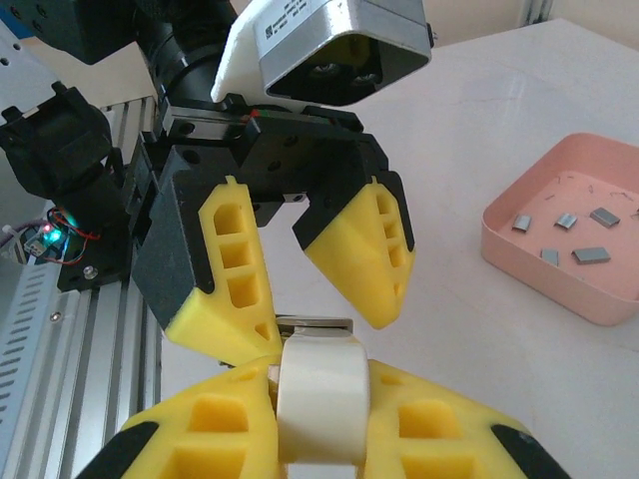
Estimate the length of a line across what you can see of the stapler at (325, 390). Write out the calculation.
True size ≈ 1.6 cm
Opposite edges: (279, 389), (369, 392)
Size in pixels = √((369 - 279)² + (392 - 389)²) = 90 px
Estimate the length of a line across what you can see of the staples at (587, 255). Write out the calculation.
True size ≈ 2.8 cm
Opposite edges: (573, 257), (608, 254)
Size in pixels = √((608 - 573)² + (257 - 254)²) = 35 px
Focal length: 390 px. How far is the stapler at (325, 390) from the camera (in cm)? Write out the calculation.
Depth = focal length × true size / size in pixels = 390 × 1.6 / 90 = 6.9 cm
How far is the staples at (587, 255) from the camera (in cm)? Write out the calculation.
Depth = focal length × true size / size in pixels = 390 × 2.8 / 35 = 31.2 cm
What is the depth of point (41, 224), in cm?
44.5
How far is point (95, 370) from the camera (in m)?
0.32
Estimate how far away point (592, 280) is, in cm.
32.1
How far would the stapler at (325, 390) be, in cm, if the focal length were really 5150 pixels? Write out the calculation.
Depth = focal length × true size / size in pixels = 5150 × 1.6 / 90 = 91.6 cm
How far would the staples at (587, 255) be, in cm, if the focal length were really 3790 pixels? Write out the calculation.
Depth = focal length × true size / size in pixels = 3790 × 2.8 / 35 = 303.2 cm
